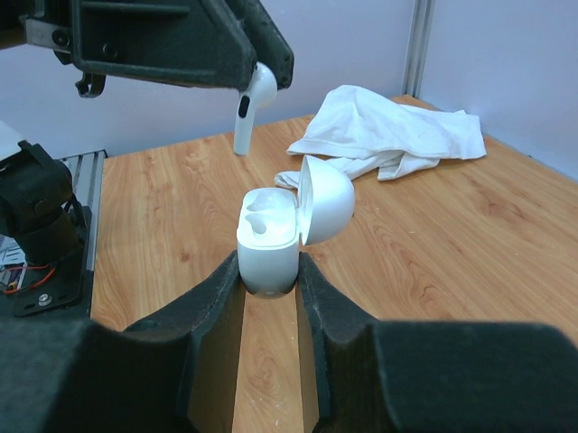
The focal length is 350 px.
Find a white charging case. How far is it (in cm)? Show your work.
Position in the image: (274, 221)
Opposite edges: (240, 275), (332, 167)
Span in the image = sqrt((332 - 240)^2 + (275 - 167)^2) = 142 px
Real span ≈ 4.7 cm
Distance from the camera = focal length * real span / span in the image = 350 * 4.7 / 142 = 11.6 cm
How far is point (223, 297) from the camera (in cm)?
9.5
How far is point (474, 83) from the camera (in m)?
0.709
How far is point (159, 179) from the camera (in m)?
0.616
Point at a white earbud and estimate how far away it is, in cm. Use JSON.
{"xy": [259, 94], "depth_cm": 11.7}
